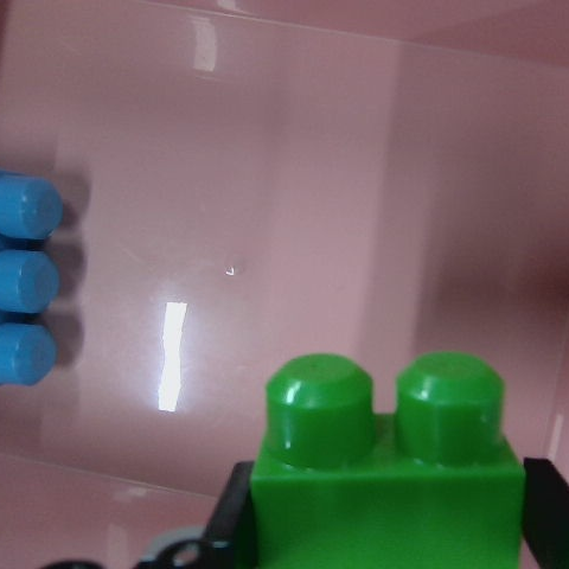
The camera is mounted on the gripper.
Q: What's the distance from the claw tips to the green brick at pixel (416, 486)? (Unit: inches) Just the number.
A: 1.2
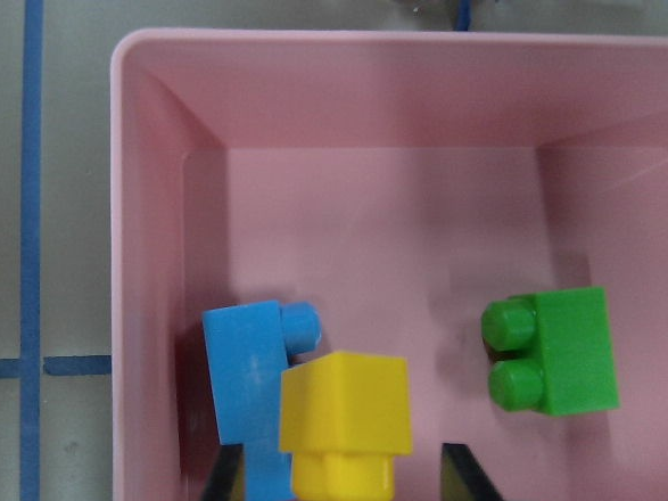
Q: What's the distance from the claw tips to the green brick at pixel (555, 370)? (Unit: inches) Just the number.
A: 6.3
